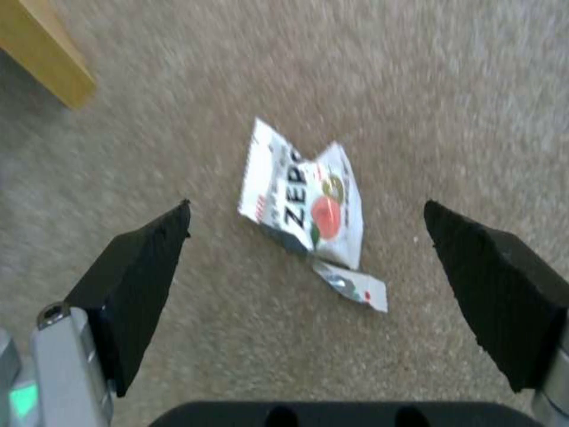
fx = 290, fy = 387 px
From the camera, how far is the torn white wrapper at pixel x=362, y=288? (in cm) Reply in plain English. The distance from the camera to the torn white wrapper at pixel x=362, y=288 is 18.4 cm.
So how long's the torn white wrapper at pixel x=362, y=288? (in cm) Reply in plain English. The true length of the torn white wrapper at pixel x=362, y=288, not its pixel size, is 4.9 cm.
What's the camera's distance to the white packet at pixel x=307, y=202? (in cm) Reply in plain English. In camera coordinates, the white packet at pixel x=307, y=202 has a depth of 19.0 cm.
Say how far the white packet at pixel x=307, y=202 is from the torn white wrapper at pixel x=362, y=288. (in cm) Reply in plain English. Between the white packet at pixel x=307, y=202 and the torn white wrapper at pixel x=362, y=288, the distance is 5.5 cm.
